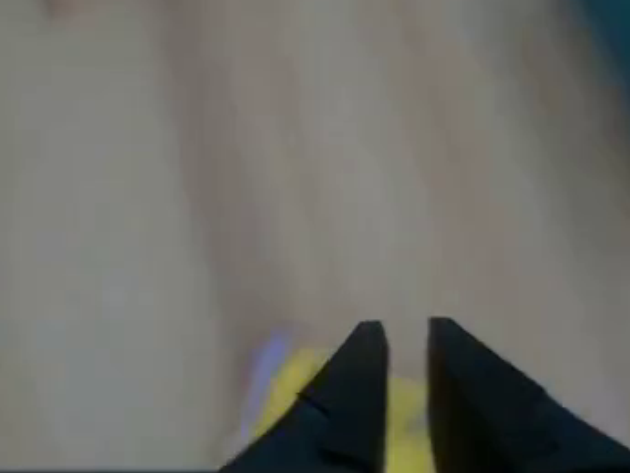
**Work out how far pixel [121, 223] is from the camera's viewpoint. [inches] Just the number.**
9.5

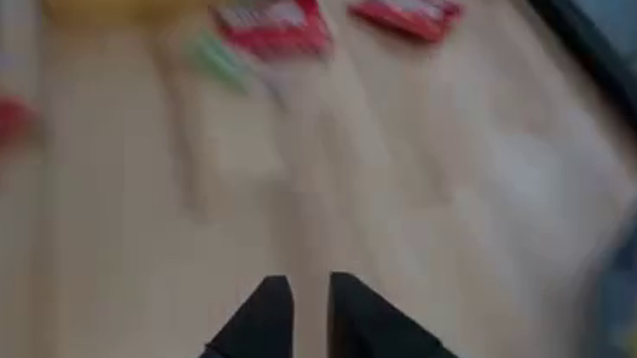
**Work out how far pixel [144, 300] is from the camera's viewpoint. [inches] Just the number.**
10.5

